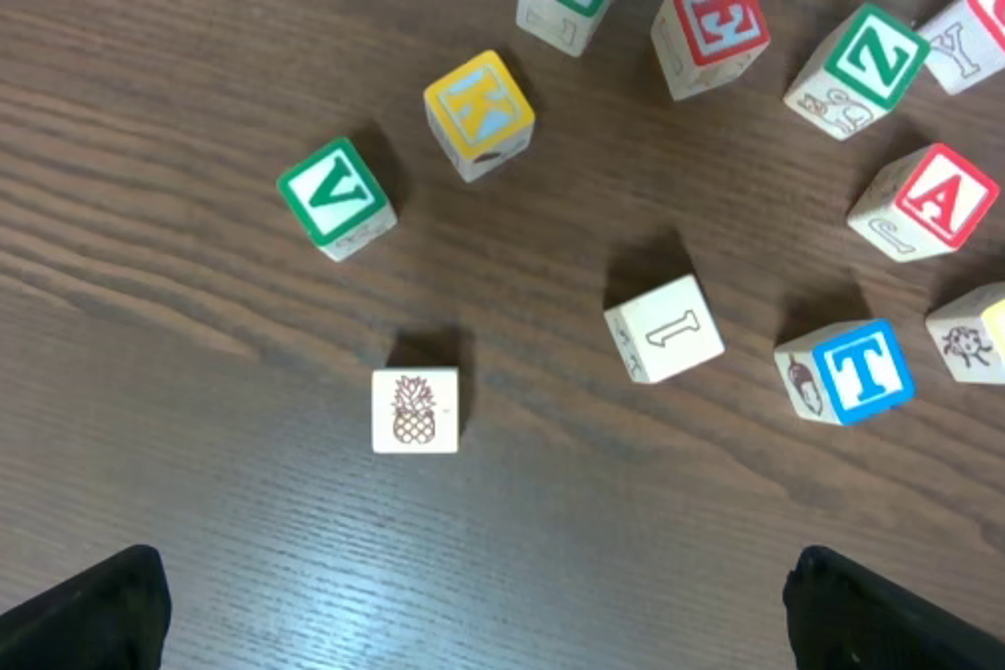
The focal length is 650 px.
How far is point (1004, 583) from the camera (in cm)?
25.9
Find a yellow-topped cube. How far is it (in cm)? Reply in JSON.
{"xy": [481, 118], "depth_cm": 22.9}
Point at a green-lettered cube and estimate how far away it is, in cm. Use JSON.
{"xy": [332, 191], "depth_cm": 22.9}
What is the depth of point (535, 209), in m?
0.260
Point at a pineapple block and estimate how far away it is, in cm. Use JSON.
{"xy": [416, 390], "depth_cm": 22.8}
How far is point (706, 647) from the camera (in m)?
0.259
